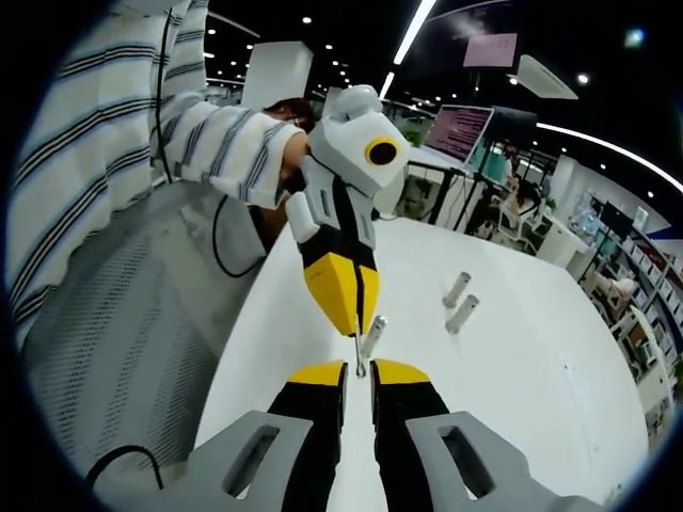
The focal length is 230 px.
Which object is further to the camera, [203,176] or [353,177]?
[203,176]

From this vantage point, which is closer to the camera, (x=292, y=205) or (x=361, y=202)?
(x=292, y=205)

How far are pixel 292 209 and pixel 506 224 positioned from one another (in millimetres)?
2539

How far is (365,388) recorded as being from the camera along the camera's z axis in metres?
0.216

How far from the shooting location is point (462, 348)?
0.285 metres

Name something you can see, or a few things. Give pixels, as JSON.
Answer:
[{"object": "cotter pin", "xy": [363, 352]}]

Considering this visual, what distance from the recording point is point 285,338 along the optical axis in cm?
24.6

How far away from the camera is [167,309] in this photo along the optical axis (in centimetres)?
17.9

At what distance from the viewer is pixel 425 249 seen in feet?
1.640

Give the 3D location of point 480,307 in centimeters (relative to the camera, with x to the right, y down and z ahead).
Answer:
(24.0, 8.7, 37.0)

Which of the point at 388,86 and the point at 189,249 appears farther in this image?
the point at 388,86

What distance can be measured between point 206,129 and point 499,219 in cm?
249.0

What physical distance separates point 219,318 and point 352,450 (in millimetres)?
225

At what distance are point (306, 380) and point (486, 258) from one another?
60.4 cm

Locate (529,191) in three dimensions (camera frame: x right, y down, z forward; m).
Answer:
(1.734, -0.682, 1.631)

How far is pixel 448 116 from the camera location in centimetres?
70.0

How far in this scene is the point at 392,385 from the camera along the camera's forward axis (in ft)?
0.272

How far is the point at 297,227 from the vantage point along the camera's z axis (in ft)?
0.466
